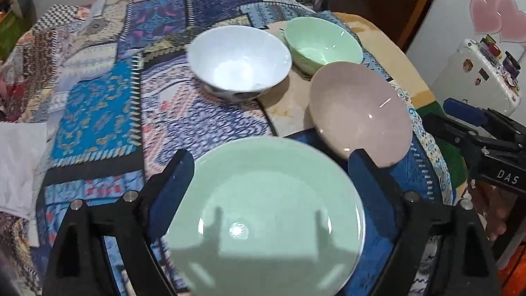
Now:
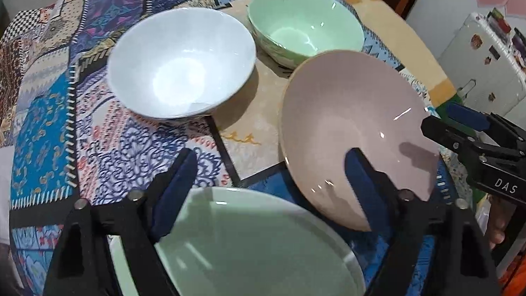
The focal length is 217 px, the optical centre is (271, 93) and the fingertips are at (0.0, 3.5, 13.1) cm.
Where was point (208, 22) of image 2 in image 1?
[256, 37]
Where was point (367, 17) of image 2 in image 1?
[367, 42]
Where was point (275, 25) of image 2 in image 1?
[303, 44]
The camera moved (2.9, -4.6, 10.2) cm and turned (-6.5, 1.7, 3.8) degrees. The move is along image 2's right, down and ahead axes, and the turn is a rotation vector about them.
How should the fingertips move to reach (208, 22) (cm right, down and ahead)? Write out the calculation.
In image 1: (256, 37)
Lens distortion: too large to triangulate
Estimated depth ≈ 22.6 cm
Right of the camera ≈ -7.1 cm
Down from the camera ≈ -8.0 cm
Offset = (right, down, depth) − fingertips = (-7.1, -8.0, 22.6) − (0.0, 3.5, 13.1) = (-7.1, -11.5, 9.5) cm
If I closed now, would that point be between the fingertips? no
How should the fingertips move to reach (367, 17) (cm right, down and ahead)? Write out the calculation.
In image 1: (367, 42)
Lens distortion: too large to triangulate
Estimated depth ≈ 29.5 cm
Right of the camera ≈ 14.7 cm
Down from the camera ≈ -11.7 cm
Offset = (right, down, depth) − fingertips = (14.7, -11.7, 29.5) − (0.0, 3.5, 13.1) = (14.7, -15.2, 16.4) cm
If I closed now, would that point be between the fingertips? no
